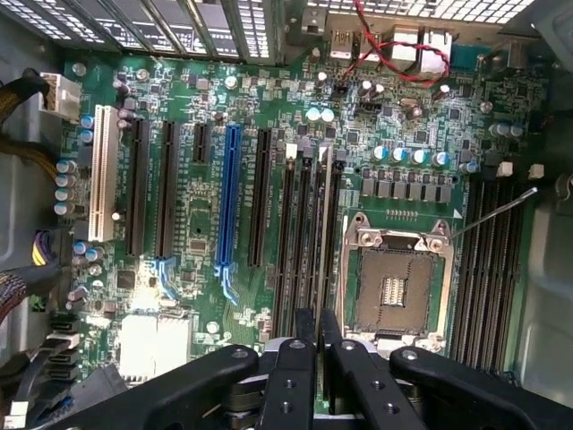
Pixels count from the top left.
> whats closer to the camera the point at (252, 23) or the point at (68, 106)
the point at (252, 23)
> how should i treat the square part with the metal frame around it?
keep fingers and tools off the contacts in the middle, since they can be delicate.
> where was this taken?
inside an open computer case
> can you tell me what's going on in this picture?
a black gripper is reaching over a green circuit board with long slots, a square metal-framed part and some cables around the edges.
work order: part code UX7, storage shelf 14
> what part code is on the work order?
the part code is UX7.
